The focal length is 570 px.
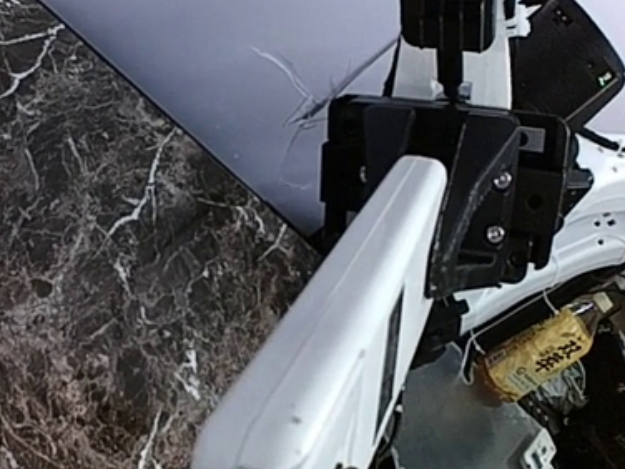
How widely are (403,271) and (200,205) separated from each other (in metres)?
0.468

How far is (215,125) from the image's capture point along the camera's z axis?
27.01 inches

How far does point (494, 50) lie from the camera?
0.212 metres

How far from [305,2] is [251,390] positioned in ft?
1.917

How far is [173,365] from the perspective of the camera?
432 mm

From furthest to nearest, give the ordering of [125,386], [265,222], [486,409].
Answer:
[486,409]
[265,222]
[125,386]

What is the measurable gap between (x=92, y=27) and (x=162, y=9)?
97 millimetres

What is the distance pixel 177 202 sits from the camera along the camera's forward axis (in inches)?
21.36

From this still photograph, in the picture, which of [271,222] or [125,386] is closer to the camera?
[125,386]

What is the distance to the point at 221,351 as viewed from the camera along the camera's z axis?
18.83 inches

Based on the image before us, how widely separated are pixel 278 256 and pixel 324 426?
547 mm

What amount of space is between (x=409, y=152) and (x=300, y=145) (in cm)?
50.2

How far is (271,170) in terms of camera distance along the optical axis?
714 mm

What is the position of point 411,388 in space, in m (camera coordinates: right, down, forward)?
(0.120, 0.184, 0.665)

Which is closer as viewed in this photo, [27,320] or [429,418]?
[27,320]

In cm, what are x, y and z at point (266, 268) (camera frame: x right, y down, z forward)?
(-4.7, 3.5, 59.3)

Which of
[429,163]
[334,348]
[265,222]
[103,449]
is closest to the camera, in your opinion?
[334,348]

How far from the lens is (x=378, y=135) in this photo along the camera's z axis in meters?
0.201

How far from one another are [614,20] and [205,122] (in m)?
0.505

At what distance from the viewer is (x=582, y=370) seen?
3.373 meters

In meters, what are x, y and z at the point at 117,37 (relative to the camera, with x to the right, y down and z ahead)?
(-0.234, -0.237, 0.633)

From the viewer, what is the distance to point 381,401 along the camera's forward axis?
4.86 inches
